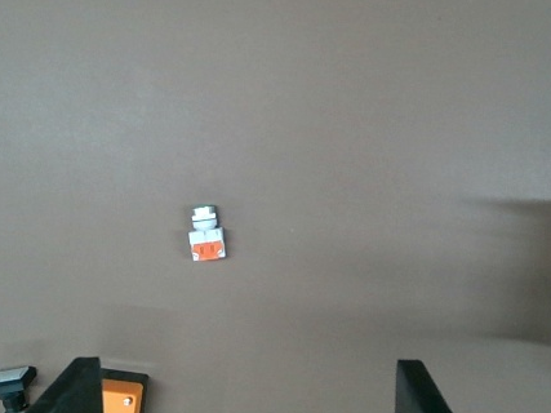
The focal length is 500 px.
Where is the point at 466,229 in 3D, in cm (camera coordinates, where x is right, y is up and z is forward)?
(23.5, -2.8, 61.2)

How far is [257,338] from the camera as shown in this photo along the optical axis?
0.608 m

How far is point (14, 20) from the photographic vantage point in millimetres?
585

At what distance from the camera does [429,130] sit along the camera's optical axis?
1.990ft

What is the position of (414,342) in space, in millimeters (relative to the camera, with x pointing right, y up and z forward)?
(171, -167, 614)

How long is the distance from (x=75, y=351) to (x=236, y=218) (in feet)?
0.823

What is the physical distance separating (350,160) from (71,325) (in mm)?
389

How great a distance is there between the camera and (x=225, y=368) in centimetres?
60.9

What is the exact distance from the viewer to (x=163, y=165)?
1.961ft

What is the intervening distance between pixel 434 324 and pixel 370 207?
0.542 feet

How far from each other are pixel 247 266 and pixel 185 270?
74 mm

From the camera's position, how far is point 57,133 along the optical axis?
0.592m

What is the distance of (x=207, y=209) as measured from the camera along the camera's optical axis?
58.1cm

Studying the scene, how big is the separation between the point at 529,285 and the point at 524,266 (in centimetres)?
2.5

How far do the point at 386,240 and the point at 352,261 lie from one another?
0.048 meters

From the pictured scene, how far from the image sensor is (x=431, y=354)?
0.615 meters

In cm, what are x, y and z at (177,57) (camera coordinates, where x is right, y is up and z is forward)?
(-11.7, 17.8, 59.3)

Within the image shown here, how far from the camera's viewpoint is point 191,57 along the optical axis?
594 mm
